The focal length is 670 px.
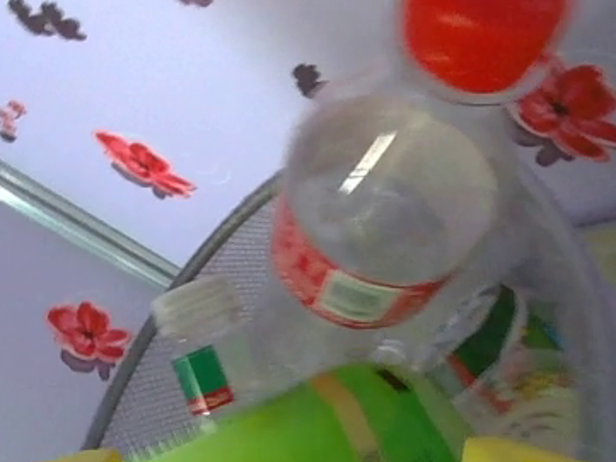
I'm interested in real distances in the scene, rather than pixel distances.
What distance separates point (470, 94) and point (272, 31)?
0.36m

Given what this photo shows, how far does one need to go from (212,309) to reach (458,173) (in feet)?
0.69

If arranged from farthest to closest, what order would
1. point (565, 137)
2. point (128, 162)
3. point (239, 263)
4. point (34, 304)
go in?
point (34, 304), point (128, 162), point (565, 137), point (239, 263)

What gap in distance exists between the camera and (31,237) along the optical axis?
0.83m

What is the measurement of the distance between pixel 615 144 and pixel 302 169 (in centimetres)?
35.4

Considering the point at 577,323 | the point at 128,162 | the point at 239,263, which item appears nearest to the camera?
the point at 577,323

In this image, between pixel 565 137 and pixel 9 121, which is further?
pixel 9 121

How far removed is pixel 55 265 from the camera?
0.84 metres

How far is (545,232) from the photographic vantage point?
0.18 m

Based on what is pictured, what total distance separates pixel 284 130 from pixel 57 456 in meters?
0.52

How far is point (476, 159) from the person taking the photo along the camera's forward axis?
0.540 ft

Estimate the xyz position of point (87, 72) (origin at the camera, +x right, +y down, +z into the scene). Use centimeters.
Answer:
(-19.7, -14.2, 58.2)

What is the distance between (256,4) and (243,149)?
18.0cm

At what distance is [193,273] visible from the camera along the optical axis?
0.35 m

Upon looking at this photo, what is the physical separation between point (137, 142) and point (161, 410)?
14.53 inches

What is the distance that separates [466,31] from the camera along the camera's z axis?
0.12 metres

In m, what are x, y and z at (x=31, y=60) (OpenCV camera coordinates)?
(-0.254, -0.157, 0.593)

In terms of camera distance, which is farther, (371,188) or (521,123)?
(521,123)

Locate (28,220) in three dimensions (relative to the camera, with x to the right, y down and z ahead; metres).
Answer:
(-0.357, -0.013, 0.830)

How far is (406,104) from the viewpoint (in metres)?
0.15

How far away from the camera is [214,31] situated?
1.605 ft

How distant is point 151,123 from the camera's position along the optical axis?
62.2 centimetres

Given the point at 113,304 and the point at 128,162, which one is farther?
the point at 113,304
